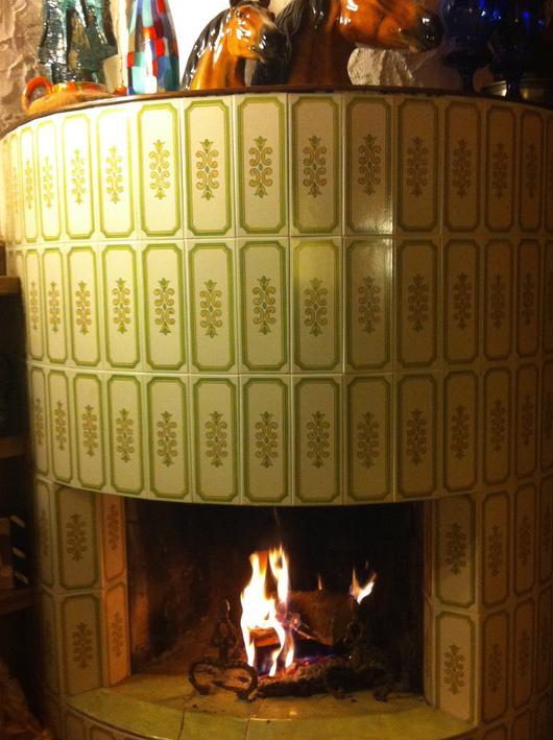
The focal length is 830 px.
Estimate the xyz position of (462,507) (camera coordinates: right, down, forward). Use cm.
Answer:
(40, 30, 179)

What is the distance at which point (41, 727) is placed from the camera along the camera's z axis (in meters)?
1.93

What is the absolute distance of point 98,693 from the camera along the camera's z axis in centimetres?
195

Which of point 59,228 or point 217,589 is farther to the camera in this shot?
point 217,589

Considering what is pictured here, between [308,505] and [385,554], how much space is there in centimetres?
51

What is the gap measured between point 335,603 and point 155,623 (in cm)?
47

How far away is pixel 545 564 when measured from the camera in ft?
6.41

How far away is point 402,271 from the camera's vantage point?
1631mm

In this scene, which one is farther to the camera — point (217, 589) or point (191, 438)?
point (217, 589)

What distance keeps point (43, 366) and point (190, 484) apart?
1.52 ft

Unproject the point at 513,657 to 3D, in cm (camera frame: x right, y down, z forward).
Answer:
(54, 65, 187)

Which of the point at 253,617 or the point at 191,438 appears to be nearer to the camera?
the point at 191,438

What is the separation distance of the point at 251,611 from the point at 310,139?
1158 mm

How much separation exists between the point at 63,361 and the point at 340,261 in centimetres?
66

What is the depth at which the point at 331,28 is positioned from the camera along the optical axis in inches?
70.2

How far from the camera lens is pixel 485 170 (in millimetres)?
1684

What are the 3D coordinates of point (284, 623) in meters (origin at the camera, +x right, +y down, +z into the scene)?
(0.02, 0.63, 2.06)

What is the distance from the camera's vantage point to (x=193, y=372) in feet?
5.45

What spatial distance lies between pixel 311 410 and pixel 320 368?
85mm

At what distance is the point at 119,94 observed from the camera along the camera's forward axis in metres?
2.01

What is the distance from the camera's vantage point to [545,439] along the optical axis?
1902mm
